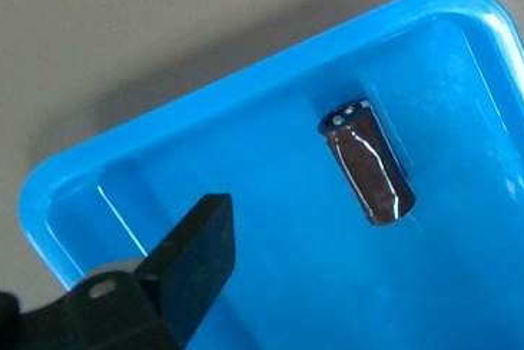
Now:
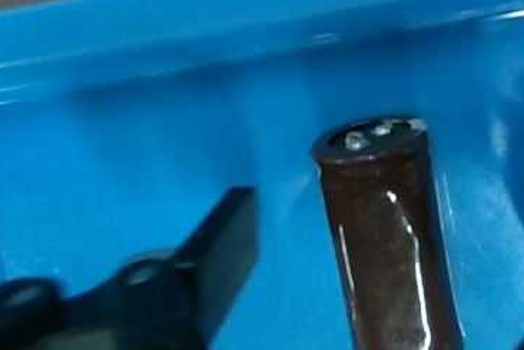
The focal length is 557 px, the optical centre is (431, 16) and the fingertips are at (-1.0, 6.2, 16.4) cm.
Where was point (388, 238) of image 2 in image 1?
[364, 159]
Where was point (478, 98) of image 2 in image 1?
[393, 78]
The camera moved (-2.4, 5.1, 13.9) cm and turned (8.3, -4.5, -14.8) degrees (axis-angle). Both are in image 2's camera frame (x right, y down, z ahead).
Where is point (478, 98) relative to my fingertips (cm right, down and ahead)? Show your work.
Same point in image 1: (393, 78)
Lens distortion: small
With the camera's turn undone = (393, 78) rotated by (-8.3, 4.5, 14.8) degrees = (411, 154)
Disparity in x = 411 - 478 = -67 px
Pixels from centre = 411 - 431 = -20 px
Depth = (focal length × move right - pixels from centre × move ahead) / disparity = (557 × (-2.4) - (-20) × 13.9) / (-67) = (-1336.8 - (-278)) / (-67) = -1058.8 / (-67) = 15.8 cm
Right of the camera = (x - centre x) × depth / focal length = (478 - 431) × 15.8 / 557 = 1.3 cm
Down from the camera = (y - centre y) × depth / focal length = (98 - 16) × 15.8 / 557 = 2.3 cm
From the fingertips = (right, down, depth) - fingertips = (1.3, 2.3, 15.8) - (-1.0, 6.2, 16.4) = (2.3, -3.9, -0.6) cm
Between the fingers? no
